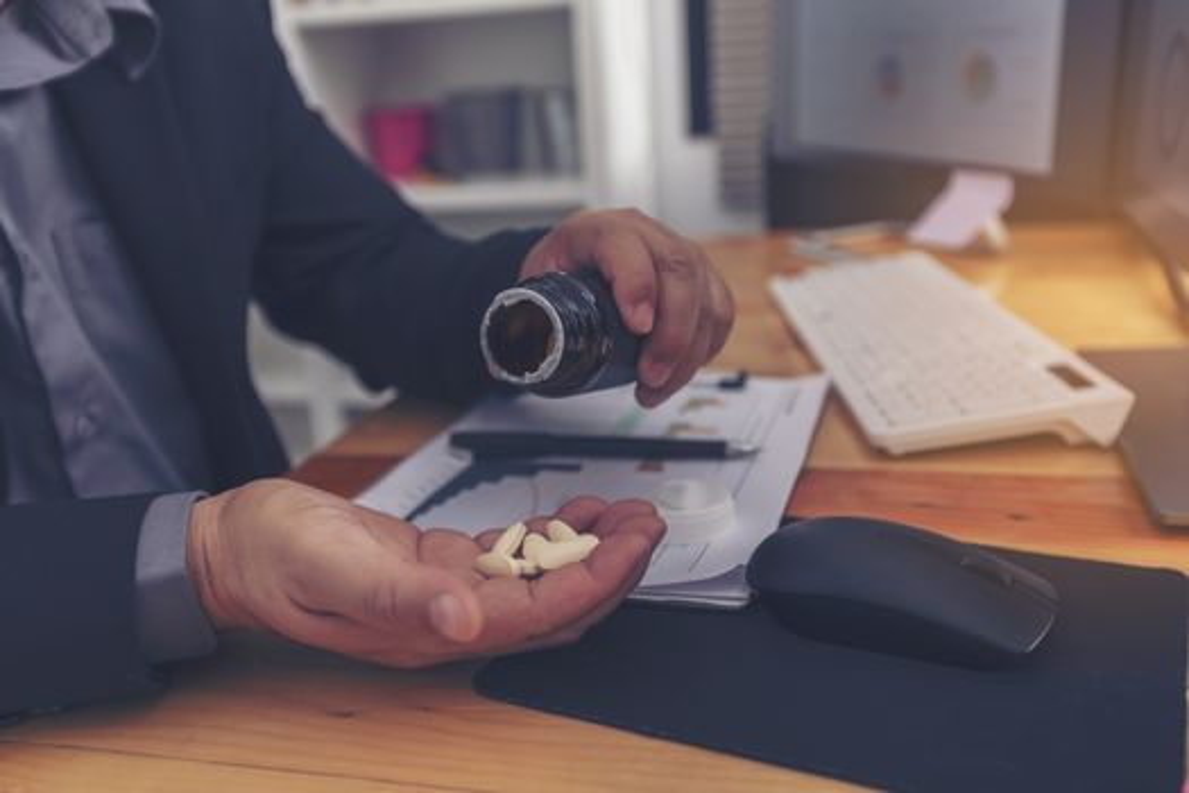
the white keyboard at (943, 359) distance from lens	95 cm
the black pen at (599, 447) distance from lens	89 cm
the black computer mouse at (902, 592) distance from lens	69 cm
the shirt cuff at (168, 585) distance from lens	70 cm
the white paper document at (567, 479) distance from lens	86 cm
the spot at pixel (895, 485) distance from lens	84 cm
